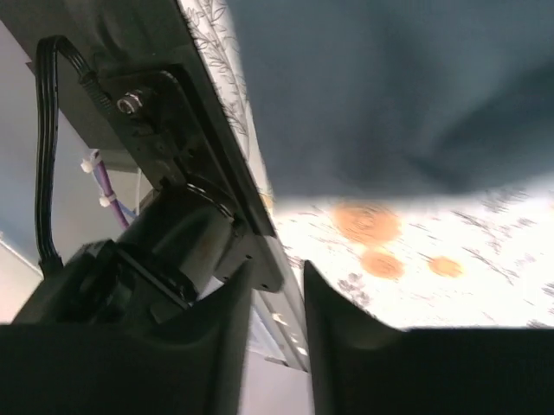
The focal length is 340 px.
Which is closer to the camera if you compare pixel (479, 33) and pixel (252, 15)? Answer: pixel (479, 33)
What's the spatial distance between pixel (338, 94) and pixel (256, 263)? In centimeters, please. No need to be exact. Answer: 17
Let me check the distance from pixel (37, 33) to pixel (331, 125). In centimeters, please. No need to be exact. Answer: 17
I'd like to know the distance between pixel (479, 33) and pixel (252, 15). In centimeters, please. No need to be exact. Answer: 8
What distance separates pixel (331, 125) from the camera? In centimeters, please. No need to be exact. Answer: 16
